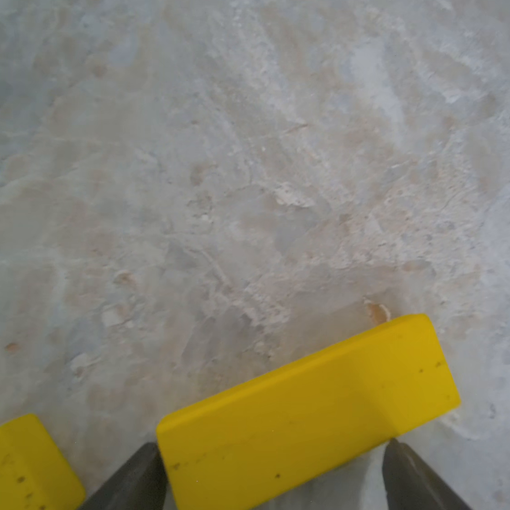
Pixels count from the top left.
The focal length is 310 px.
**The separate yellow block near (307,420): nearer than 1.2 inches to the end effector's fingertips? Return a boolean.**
true

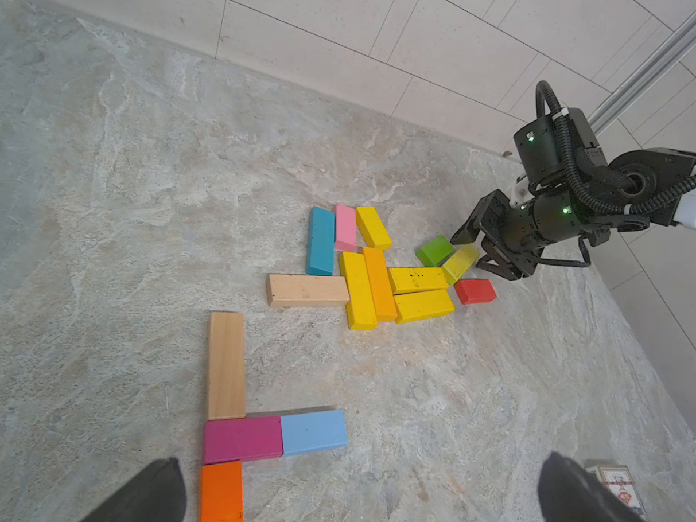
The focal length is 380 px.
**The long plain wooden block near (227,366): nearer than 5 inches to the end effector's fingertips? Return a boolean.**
false

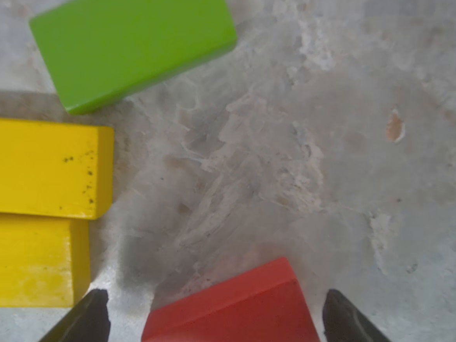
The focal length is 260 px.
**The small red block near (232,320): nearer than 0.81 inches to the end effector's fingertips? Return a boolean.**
true

